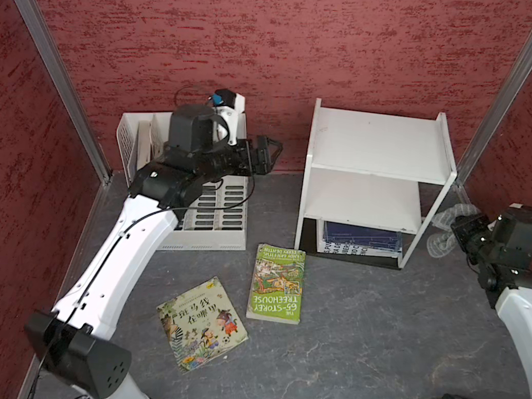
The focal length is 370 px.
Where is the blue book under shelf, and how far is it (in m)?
(340, 237), 0.976 m
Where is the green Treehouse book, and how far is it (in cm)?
(277, 292), 93.4 cm
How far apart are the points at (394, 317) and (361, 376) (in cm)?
17.3
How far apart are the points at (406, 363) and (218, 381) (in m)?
0.428
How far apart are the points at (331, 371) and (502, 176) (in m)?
0.732
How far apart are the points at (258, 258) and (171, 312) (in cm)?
25.5
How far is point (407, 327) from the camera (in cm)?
91.1
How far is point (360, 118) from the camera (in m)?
0.886
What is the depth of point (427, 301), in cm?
95.7
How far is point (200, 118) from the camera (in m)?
0.530
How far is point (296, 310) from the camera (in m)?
0.907
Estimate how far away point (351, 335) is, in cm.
89.7
